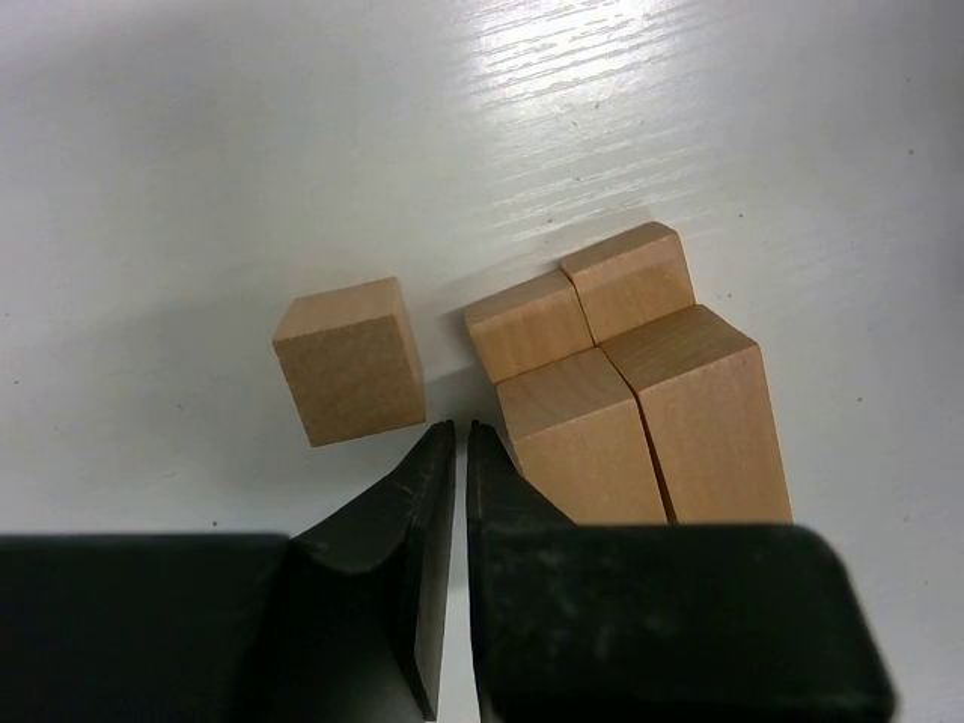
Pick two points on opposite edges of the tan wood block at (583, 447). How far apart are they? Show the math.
Actual size ~ 2.4 cm
Edges: (519, 464), (642, 432)
Size in the image = sqrt((642 - 519)**2 + (464 - 432)**2) = 127 px
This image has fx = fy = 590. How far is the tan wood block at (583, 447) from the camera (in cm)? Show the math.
Distance from the camera = focal length * actual size / size in the image = 590 * 2.4 / 127 = 11.1 cm
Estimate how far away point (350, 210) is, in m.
0.13
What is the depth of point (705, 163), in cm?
13.1
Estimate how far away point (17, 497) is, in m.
0.14
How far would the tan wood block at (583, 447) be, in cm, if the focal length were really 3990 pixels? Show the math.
Distance from the camera = focal length * actual size / size in the image = 3990 * 2.4 / 127 = 75.4 cm
